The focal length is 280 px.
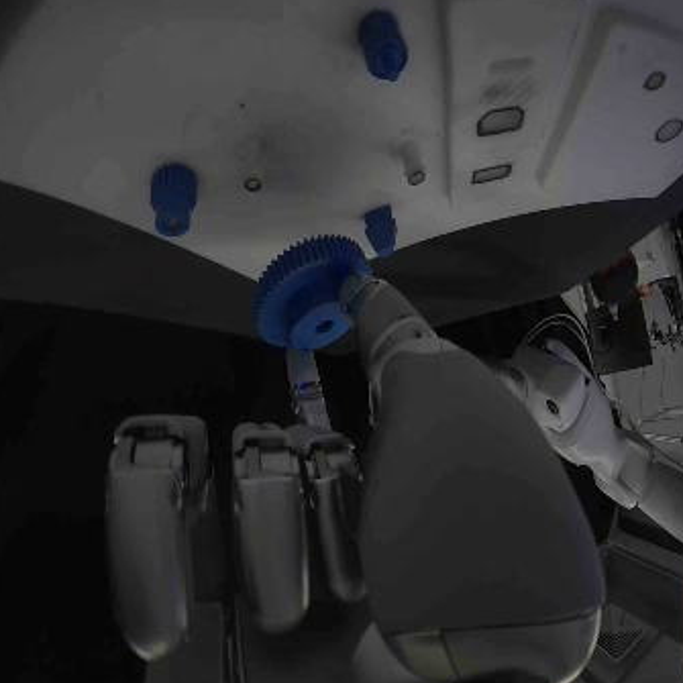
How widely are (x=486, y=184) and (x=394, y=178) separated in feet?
0.192

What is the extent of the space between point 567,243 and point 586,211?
84 millimetres

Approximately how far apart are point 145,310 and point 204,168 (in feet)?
0.580

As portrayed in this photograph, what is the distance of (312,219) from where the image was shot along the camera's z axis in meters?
0.179

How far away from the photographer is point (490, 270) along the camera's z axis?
1.084 ft

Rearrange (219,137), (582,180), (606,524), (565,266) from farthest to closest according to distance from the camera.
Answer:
(606,524)
(565,266)
(582,180)
(219,137)

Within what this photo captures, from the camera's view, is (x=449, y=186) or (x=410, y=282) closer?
(x=449, y=186)

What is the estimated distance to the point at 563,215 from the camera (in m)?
0.198

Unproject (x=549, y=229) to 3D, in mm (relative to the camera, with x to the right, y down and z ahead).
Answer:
(210, -103, 226)

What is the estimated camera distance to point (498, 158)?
127mm

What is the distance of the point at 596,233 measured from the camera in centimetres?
22.8

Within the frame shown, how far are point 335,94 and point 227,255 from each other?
127 mm

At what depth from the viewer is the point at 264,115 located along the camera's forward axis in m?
0.100

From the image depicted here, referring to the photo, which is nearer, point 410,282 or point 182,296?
point 182,296

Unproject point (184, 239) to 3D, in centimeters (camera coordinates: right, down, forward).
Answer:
(-10.1, -5.5, 16.0)

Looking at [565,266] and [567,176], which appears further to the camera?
[565,266]

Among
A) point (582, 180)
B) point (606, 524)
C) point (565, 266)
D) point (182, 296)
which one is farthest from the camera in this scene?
point (606, 524)

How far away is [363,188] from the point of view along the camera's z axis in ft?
0.521

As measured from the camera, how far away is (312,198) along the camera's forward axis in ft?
0.522

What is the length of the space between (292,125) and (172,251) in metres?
0.114

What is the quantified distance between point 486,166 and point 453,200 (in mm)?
33

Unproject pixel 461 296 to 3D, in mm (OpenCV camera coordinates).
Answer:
(199, -65, 431)

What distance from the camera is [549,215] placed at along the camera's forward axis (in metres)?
0.200
